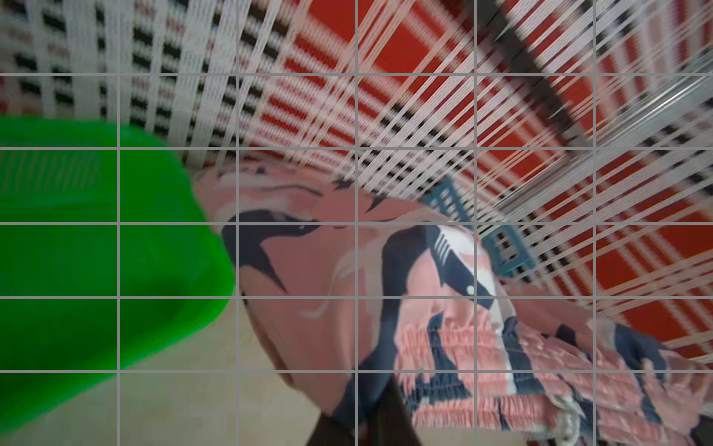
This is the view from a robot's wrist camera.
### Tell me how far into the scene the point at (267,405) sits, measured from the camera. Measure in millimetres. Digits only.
338

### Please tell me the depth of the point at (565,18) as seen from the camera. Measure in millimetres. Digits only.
391

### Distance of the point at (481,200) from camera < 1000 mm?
yep

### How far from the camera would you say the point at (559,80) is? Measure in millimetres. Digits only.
474

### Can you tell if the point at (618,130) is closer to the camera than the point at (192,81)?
nope

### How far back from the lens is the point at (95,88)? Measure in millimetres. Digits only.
344

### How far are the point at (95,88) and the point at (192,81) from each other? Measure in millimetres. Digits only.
124

